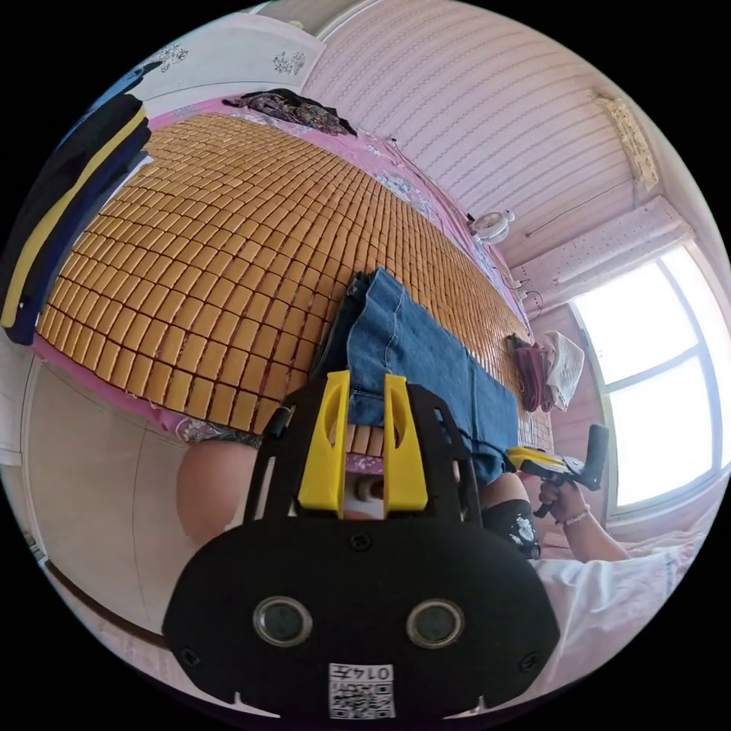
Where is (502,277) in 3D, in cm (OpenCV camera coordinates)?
(109.6, -76.8, 143.3)

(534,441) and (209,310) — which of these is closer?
(209,310)

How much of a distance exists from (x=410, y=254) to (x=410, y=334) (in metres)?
0.39

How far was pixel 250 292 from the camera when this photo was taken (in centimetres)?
27.3

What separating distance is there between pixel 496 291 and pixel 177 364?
58.51 inches

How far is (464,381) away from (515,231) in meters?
2.60

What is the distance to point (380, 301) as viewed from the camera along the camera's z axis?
0.33m

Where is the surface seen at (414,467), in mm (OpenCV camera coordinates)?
(17, 34, 71)

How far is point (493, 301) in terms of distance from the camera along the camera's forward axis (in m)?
1.00

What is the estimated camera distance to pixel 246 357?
0.25m

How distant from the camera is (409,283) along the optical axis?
53.2cm

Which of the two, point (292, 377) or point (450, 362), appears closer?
point (292, 377)

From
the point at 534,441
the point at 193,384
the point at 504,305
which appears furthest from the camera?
the point at 504,305

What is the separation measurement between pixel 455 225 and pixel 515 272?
1652 millimetres

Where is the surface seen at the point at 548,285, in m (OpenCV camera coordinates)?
(1.981, -0.947, 1.726)

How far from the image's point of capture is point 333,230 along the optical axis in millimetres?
423

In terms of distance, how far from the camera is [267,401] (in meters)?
0.25

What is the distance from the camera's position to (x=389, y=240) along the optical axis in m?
0.56

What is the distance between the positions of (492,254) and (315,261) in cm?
186.1

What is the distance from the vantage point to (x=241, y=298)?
262 millimetres

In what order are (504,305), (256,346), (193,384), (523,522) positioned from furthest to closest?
(504,305) → (523,522) → (256,346) → (193,384)

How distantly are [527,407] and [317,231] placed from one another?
1.05 meters

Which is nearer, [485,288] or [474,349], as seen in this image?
[474,349]
